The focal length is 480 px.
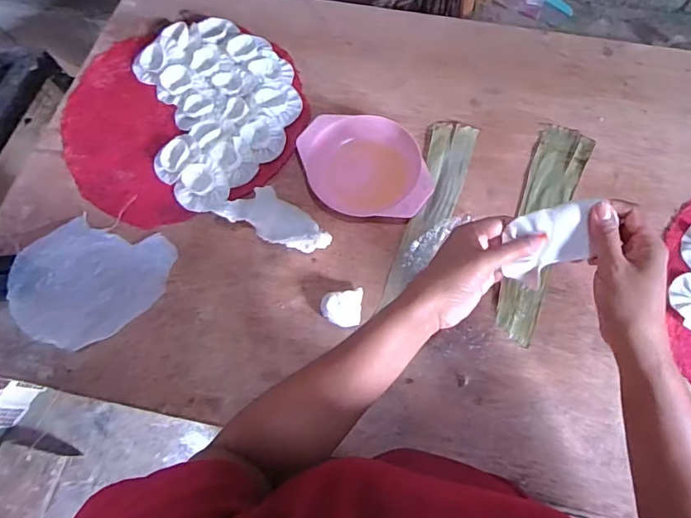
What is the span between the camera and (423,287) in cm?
40.9

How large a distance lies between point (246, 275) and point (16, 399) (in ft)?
4.23

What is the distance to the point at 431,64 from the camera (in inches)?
27.18

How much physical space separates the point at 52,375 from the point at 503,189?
588 mm

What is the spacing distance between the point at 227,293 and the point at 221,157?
0.610 feet

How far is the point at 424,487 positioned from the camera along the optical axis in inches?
12.57

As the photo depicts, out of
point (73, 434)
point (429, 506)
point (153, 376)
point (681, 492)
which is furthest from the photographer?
point (73, 434)

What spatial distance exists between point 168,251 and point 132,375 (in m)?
0.15

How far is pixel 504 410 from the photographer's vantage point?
521mm

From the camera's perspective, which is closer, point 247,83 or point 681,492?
point 681,492

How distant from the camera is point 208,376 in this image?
0.57m

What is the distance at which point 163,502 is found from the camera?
0.986ft

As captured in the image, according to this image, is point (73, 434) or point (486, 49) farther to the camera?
point (73, 434)

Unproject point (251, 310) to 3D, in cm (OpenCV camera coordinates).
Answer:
(-11.2, 6.2, 59.8)

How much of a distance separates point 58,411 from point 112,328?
112.8cm

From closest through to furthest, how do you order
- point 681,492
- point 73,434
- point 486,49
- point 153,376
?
point 681,492, point 153,376, point 486,49, point 73,434

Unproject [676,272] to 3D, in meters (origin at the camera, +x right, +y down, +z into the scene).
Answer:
(0.397, 0.016, 0.544)

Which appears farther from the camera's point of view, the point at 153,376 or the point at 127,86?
the point at 127,86

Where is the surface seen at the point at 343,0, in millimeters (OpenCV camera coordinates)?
(-1, -420, 778)

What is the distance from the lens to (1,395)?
1.45m

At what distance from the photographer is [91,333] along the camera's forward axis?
0.60m

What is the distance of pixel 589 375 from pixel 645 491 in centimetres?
15.2

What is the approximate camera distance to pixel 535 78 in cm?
66.9
